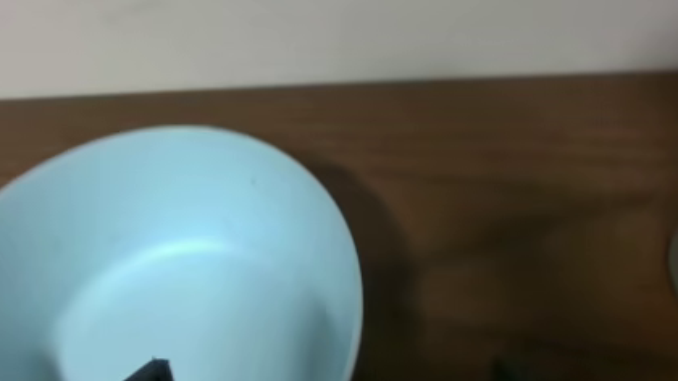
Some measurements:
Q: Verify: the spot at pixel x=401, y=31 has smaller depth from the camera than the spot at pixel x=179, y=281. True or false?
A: False.
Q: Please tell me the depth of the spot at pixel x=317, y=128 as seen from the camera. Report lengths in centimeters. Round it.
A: ~22 centimetres.
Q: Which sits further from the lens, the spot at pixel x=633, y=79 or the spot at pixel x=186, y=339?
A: The spot at pixel x=633, y=79.
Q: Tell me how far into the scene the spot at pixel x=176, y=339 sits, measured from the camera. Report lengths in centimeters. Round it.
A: ~16 centimetres.
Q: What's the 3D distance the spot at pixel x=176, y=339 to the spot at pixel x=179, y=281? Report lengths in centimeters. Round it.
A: ~2 centimetres.
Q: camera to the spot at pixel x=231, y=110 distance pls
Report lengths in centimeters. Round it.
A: ~24 centimetres.
